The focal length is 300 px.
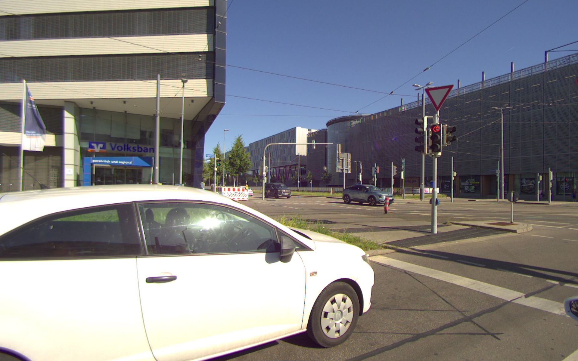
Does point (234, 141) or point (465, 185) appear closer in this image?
point (234, 141)

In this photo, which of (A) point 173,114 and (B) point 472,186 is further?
(B) point 472,186

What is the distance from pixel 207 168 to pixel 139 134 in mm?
19730

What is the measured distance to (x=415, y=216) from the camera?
503 inches

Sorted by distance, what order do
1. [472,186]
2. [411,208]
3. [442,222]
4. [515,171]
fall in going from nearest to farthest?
[442,222]
[411,208]
[515,171]
[472,186]

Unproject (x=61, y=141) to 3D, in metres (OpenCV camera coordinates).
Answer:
(-21.89, -3.81, 28.31)

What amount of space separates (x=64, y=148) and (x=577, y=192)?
2801 inches

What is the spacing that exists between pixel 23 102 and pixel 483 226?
24488 millimetres

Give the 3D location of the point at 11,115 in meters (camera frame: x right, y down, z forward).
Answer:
(-25.70, -5.91, 27.22)

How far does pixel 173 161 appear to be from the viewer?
123 feet

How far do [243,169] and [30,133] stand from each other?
20795 mm

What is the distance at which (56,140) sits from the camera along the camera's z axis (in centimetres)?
2820

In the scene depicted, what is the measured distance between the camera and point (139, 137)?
3496cm

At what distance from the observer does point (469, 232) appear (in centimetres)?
884

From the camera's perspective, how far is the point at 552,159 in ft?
168

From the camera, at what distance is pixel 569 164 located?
49.4 meters

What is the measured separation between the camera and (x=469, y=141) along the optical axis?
6399cm

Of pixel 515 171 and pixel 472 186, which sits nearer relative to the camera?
pixel 515 171

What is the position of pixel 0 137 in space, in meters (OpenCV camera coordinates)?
(-26.32, -3.97, 26.81)

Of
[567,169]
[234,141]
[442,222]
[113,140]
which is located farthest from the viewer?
[567,169]

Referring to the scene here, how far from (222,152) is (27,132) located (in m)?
23.4

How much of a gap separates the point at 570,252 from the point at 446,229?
3.02 m

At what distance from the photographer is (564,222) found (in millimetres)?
11533
